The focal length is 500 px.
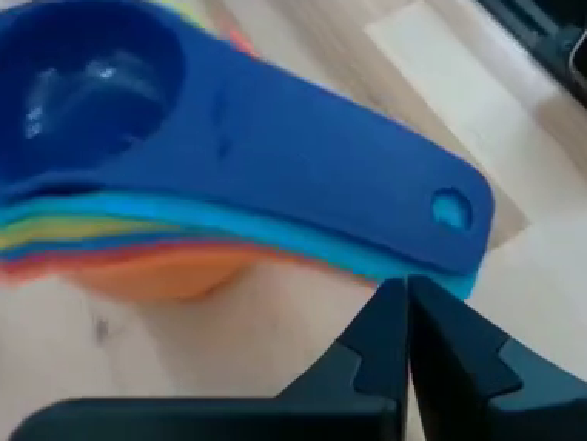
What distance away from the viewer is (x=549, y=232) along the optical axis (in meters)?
0.178

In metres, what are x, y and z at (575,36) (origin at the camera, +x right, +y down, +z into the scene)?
(0.127, -0.083, 0.207)

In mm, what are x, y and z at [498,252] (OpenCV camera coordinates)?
(76, 12, 176)

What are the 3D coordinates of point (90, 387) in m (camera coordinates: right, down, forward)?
(-0.063, 0.053, 0.167)

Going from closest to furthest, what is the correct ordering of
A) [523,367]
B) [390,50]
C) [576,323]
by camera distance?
[523,367], [576,323], [390,50]

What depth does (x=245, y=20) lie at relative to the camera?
228 millimetres

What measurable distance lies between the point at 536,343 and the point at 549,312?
0.012 m

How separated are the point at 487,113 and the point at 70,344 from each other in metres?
0.177

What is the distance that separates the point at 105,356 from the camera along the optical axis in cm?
17.0

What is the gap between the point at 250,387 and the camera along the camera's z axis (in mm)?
165

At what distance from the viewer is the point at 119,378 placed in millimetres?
167

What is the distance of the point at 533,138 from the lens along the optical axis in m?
0.193

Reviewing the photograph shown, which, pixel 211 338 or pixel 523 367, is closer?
pixel 523 367

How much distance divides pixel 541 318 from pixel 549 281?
1.4 centimetres

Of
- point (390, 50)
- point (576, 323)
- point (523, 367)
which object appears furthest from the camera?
point (390, 50)

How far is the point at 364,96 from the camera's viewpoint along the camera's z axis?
8.08 inches

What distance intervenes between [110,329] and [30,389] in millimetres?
28

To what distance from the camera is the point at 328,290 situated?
17.6cm

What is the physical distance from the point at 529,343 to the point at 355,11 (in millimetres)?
160

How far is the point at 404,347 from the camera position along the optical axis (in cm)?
7.1

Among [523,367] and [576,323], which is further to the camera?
[576,323]

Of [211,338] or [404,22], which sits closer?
[211,338]

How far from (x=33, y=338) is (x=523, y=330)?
0.164 meters
